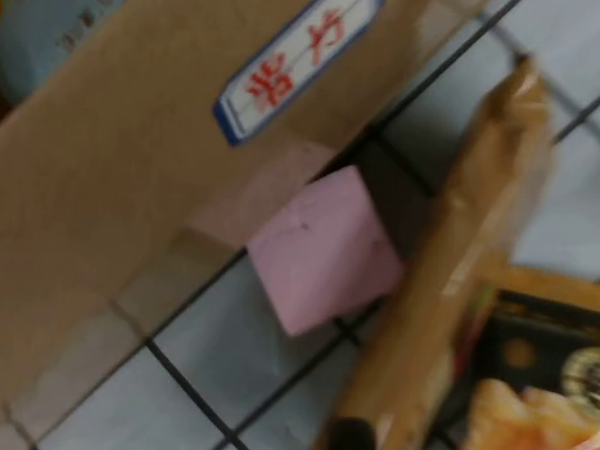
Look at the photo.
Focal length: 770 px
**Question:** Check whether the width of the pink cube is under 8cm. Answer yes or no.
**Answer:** Yes

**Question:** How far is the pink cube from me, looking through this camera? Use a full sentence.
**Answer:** The photo places the pink cube at a depth of 20.6cm.

